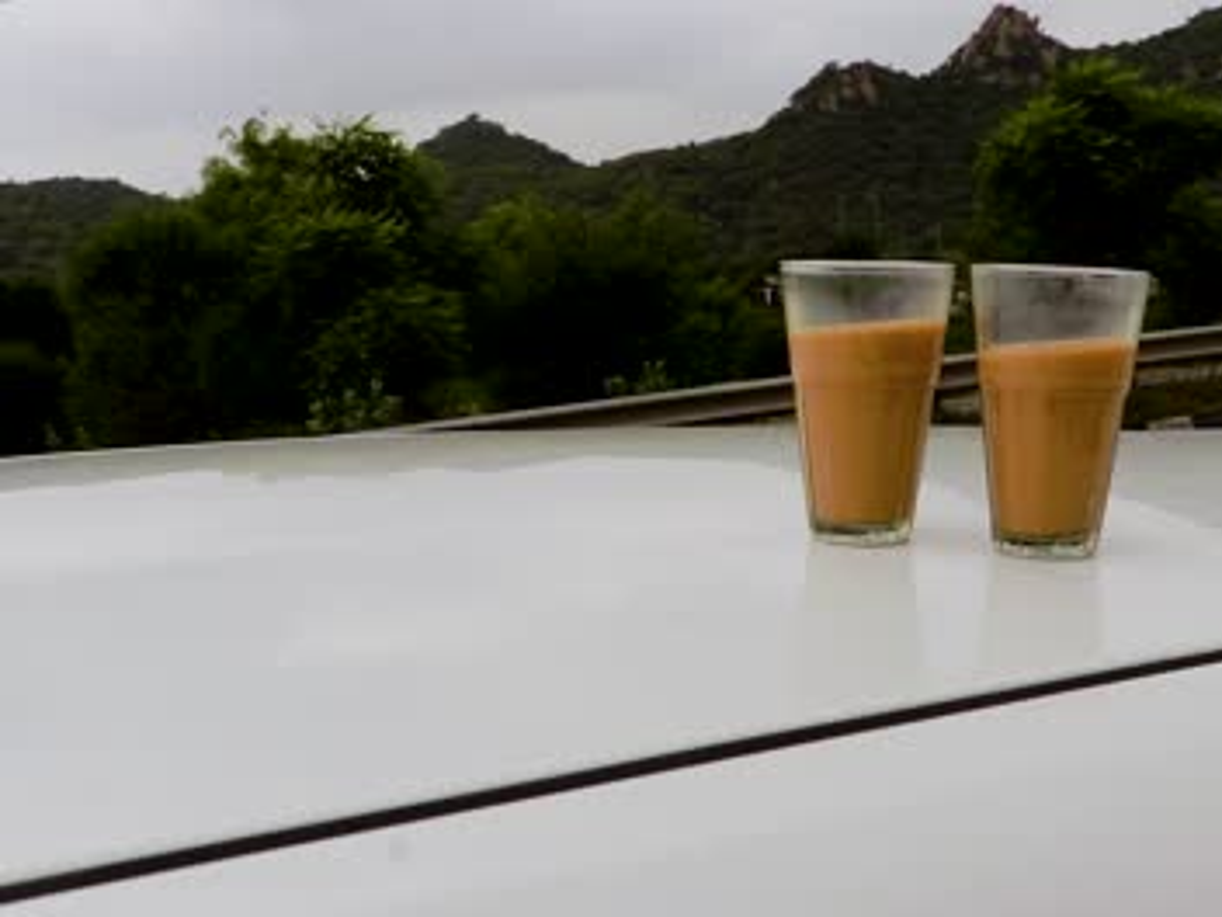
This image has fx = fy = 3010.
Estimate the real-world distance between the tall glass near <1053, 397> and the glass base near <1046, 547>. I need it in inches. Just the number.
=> 2.4
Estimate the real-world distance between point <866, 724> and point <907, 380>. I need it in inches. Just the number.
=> 6.5
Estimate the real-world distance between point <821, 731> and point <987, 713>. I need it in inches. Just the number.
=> 2.5
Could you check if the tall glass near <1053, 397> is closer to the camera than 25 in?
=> No
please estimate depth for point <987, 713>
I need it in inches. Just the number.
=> 45.1
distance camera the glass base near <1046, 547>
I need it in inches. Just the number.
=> 48.1
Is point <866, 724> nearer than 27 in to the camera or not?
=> No
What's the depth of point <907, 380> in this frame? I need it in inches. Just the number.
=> 48.8
